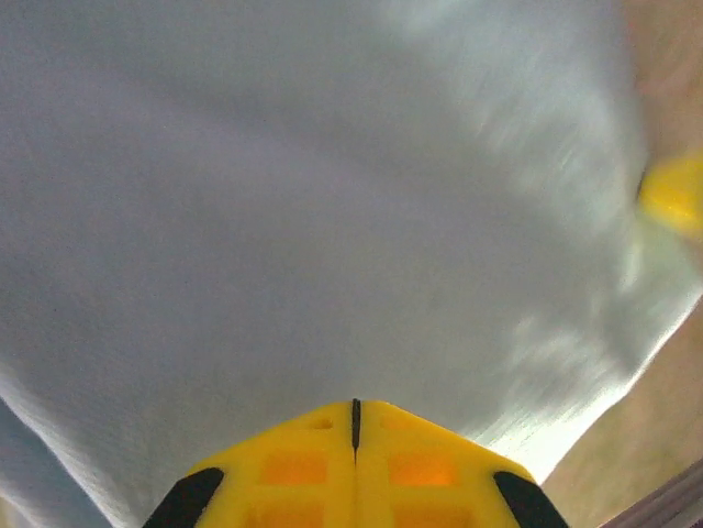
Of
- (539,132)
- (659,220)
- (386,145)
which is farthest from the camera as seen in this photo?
(659,220)

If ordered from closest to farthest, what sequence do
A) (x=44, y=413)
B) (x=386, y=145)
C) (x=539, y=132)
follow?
1. (x=44, y=413)
2. (x=386, y=145)
3. (x=539, y=132)

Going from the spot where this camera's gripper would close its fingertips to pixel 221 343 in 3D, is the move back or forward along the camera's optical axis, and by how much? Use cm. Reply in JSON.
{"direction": "forward", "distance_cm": 4.9}

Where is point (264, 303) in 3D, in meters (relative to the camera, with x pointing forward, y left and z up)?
(0.151, 0.030, -0.014)

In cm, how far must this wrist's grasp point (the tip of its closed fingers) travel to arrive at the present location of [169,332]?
7.3

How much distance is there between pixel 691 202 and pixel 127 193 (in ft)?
0.687

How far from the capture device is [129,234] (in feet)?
0.429

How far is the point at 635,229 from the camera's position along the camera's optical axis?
0.823 feet

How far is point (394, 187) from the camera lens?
6.86 inches

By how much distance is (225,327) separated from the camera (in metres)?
0.145

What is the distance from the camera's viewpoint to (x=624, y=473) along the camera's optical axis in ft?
0.821

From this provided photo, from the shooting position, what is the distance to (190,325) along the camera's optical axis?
140 millimetres

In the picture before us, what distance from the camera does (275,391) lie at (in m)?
0.153

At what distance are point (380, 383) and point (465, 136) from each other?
112mm

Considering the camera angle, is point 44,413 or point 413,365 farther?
point 413,365

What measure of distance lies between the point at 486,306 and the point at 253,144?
123 mm

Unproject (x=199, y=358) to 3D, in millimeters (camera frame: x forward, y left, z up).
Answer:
(141, 50, -31)

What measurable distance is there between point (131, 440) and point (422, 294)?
117mm

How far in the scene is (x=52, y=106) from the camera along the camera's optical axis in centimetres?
12.1

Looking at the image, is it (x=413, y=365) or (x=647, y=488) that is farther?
(x=647, y=488)

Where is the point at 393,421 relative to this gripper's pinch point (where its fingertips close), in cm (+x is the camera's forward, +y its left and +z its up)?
(-1.5, -0.7, 0.0)

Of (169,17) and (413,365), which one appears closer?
(169,17)

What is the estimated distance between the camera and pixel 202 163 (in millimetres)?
140

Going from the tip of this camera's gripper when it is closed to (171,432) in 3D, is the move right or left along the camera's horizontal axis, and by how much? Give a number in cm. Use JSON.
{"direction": "left", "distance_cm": 5.9}

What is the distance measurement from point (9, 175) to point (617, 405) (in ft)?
0.978

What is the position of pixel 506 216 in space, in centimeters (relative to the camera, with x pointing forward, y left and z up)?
(20.3, -7.3, 2.2)

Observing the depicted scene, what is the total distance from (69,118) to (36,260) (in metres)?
0.042
